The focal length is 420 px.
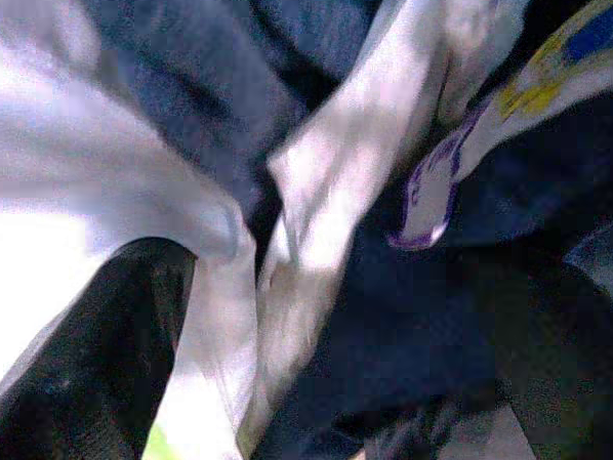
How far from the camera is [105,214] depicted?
0.09 metres

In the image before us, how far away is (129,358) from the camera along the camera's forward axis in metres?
0.07

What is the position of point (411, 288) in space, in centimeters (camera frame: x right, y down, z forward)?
(2.7, 1.5, 10.9)

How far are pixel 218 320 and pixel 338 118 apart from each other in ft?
0.22

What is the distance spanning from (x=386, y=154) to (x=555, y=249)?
0.146ft

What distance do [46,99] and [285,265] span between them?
0.230ft

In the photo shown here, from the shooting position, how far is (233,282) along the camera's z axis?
11.8cm

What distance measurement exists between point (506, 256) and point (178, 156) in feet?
0.24

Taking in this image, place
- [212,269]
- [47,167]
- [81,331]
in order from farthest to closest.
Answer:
[212,269], [47,167], [81,331]

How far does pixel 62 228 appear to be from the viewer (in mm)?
88

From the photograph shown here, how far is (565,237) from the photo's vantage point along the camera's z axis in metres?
0.08

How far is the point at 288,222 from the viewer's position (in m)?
0.11

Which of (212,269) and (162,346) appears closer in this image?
(162,346)

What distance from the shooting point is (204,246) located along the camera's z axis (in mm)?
105

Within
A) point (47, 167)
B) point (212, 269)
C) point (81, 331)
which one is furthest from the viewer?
point (212, 269)

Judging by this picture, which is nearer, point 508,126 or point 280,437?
point 508,126

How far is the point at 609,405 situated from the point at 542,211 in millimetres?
33

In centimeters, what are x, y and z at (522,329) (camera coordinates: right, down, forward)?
(3.9, 1.8, 7.7)

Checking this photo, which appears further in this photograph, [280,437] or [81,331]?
[280,437]

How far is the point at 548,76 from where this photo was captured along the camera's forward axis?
7.1 cm

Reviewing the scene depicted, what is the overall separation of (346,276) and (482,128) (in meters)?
0.06

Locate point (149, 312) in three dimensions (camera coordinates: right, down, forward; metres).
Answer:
(-0.028, 0.015, 0.073)

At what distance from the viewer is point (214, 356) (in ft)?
0.43
